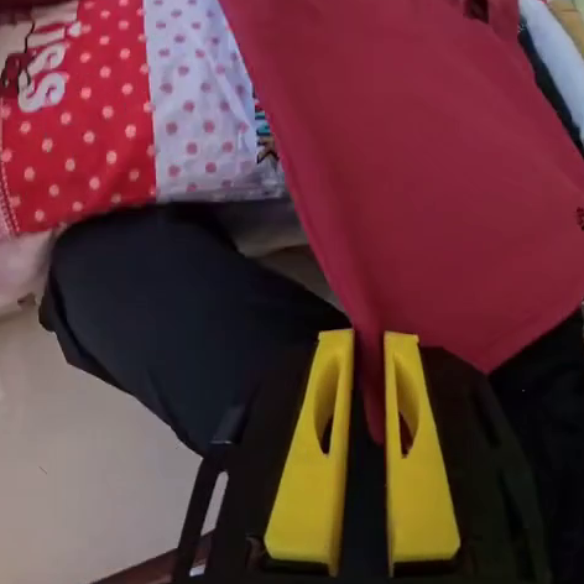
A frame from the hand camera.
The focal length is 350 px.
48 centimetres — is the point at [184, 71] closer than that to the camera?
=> Yep
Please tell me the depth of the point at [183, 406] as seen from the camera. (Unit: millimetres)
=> 225 millimetres, roughly.
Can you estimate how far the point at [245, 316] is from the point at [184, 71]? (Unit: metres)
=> I get 0.188 metres.
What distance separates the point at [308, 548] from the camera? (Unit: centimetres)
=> The point at [308, 548] sits about 5.6 centimetres away.
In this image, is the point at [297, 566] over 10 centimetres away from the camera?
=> Nope
